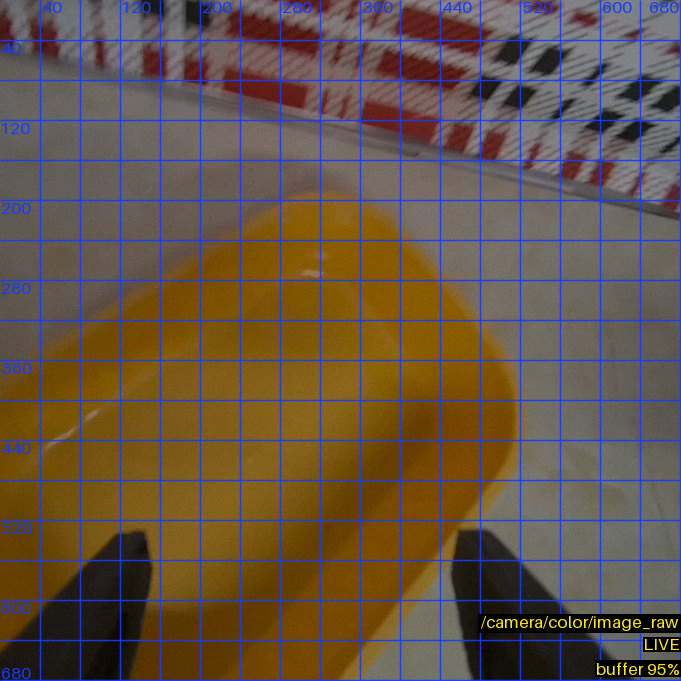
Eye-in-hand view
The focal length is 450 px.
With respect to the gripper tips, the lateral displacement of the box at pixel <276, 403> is 1.2 cm left.
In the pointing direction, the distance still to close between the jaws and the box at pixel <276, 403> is 14.1 cm.
